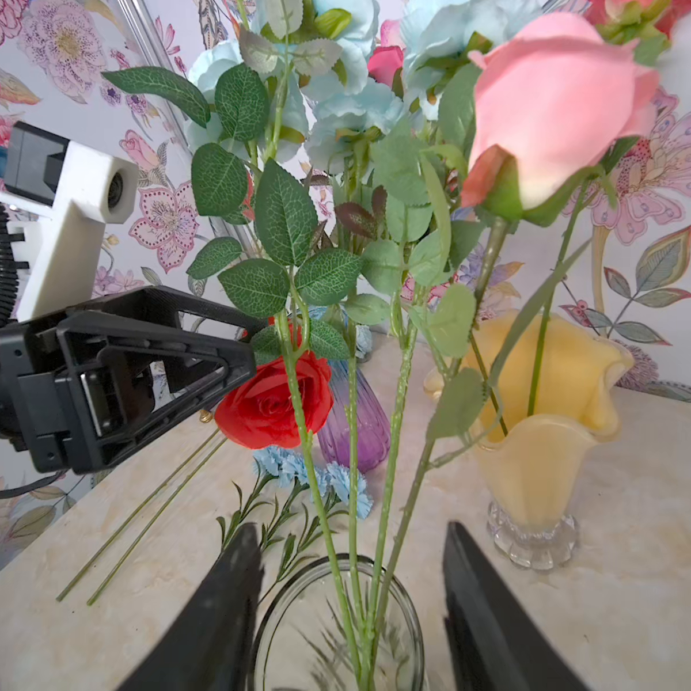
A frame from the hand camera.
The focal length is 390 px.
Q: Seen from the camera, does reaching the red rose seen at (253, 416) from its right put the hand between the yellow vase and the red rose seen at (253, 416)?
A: yes
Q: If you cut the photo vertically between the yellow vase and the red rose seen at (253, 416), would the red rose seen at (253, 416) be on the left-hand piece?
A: yes
